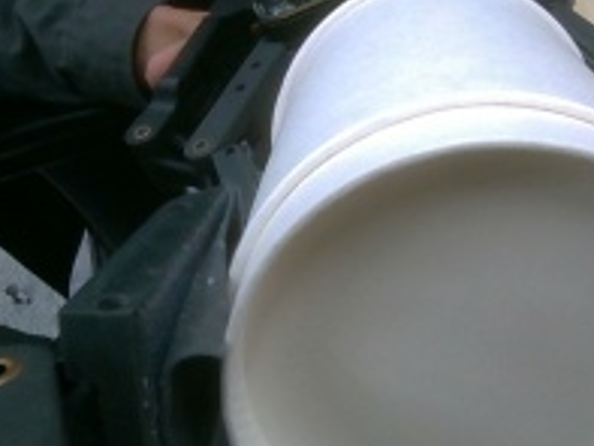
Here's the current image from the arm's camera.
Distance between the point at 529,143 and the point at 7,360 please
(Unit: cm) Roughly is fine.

~5cm

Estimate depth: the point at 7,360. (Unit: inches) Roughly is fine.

Around 3in.

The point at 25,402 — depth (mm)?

62mm, roughly.

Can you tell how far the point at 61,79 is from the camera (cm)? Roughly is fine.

Depth: 37cm.

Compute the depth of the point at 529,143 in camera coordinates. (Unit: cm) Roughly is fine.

Roughly 6cm.

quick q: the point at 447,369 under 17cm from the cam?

Yes

